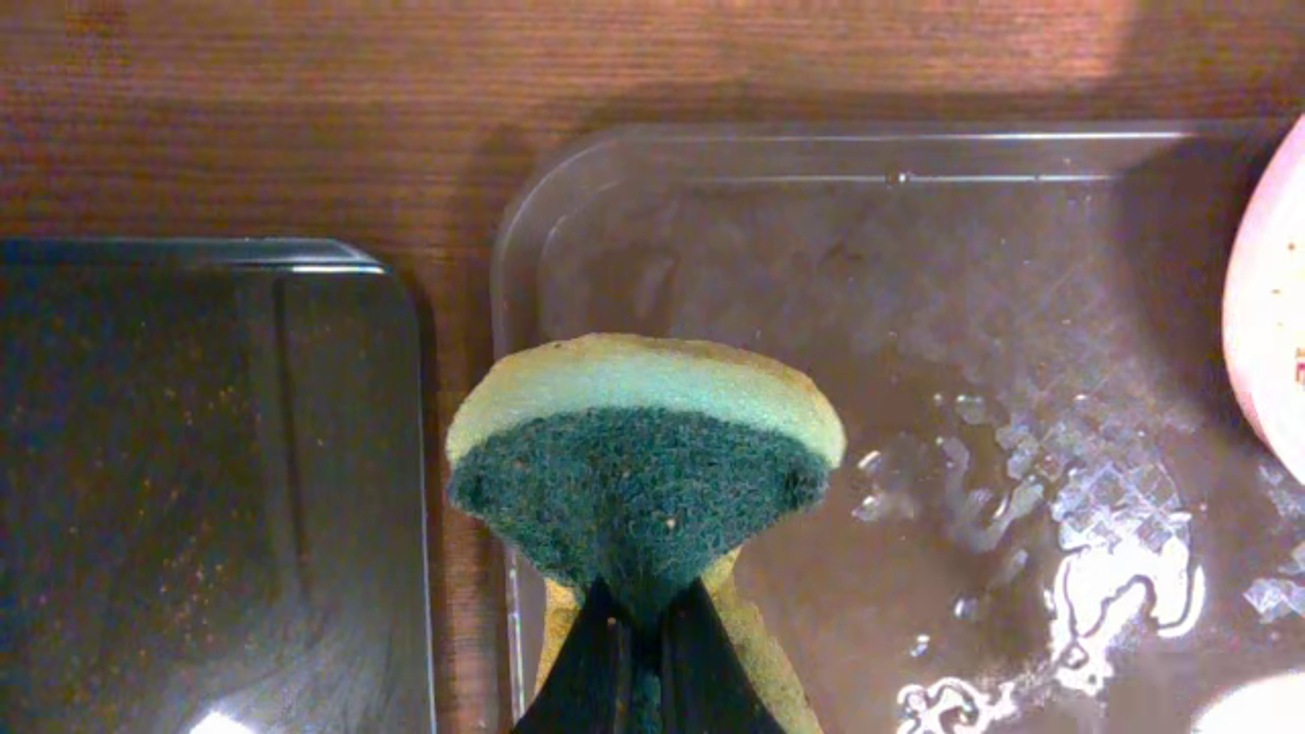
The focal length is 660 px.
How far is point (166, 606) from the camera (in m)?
0.228
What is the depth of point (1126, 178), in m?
0.223
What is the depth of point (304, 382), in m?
0.219
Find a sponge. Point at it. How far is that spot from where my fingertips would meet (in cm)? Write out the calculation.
Where the fingertips would meet: pixel (648, 602), depth ≈ 9.5 cm
Sponge: pixel (637, 445), depth ≈ 8.8 cm
Forward = object depth - fingertip depth = 8.8 - 9.5 = -0.7 cm
Right of the fingertips ≈ -0.1 cm
Down from the fingertips ≈ -2.3 cm
Straight-line distance = √(forward² + right² + down²) = √((-0.7)² + (-0.1)² + (-2.3)²) = 2.4 cm
